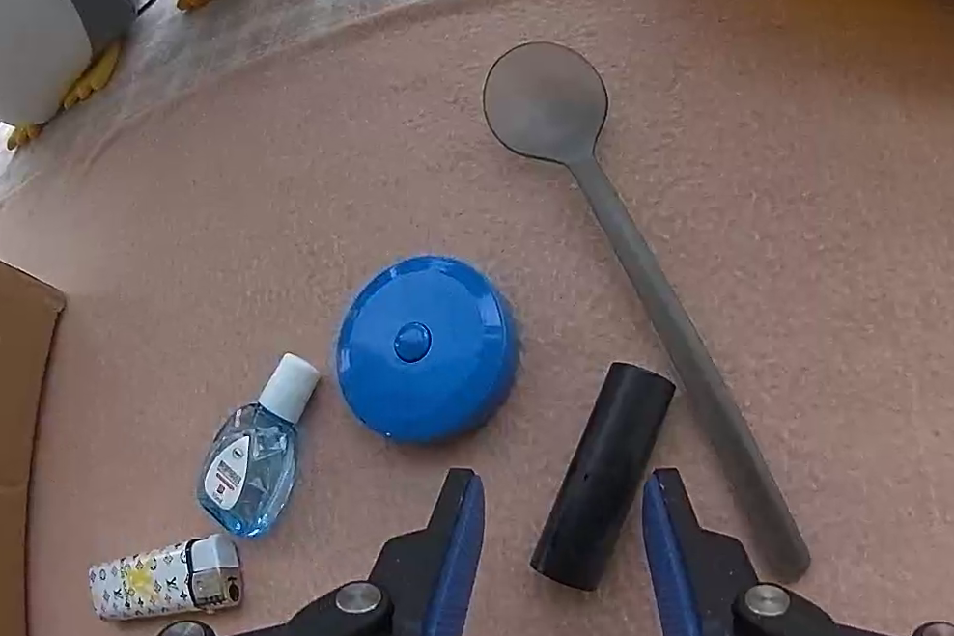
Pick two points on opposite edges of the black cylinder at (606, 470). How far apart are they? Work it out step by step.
Physical span ≈ 5.2 cm
Endpoints: (560, 583), (648, 370)
Apparent span = √((648 - 560)² + (583 - 370)²) = 230 px
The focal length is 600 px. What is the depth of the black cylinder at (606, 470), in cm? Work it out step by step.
Distance = focal length × physical span / apparent span = 600 × 5.2 / 230 = 13.6 cm
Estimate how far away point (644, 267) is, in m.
0.152
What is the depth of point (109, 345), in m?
0.202
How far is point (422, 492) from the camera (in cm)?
15.3
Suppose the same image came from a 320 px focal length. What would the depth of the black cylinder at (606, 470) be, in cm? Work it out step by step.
Distance = focal length × physical span / apparent span = 320 × 5.2 / 230 = 7.2 cm
